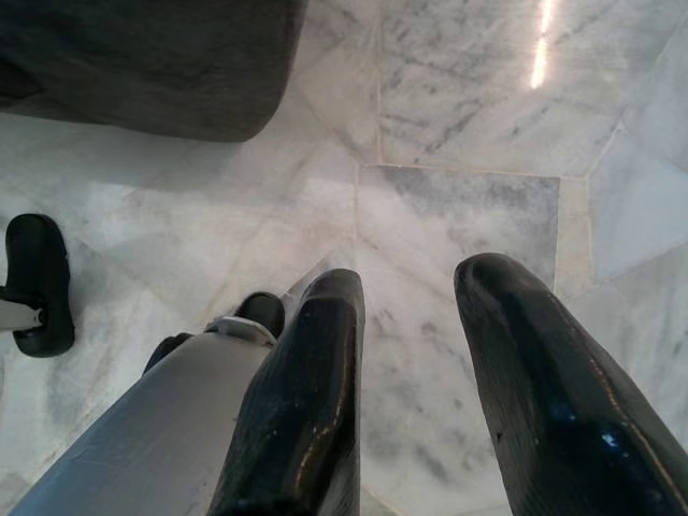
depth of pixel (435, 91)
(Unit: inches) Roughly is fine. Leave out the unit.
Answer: 25
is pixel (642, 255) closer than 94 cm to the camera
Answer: Yes
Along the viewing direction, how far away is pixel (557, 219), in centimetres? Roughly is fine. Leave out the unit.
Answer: 65
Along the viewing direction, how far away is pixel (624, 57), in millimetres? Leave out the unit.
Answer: 659
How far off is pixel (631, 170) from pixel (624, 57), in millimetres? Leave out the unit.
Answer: 173
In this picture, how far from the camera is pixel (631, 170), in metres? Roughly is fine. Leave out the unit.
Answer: 0.66
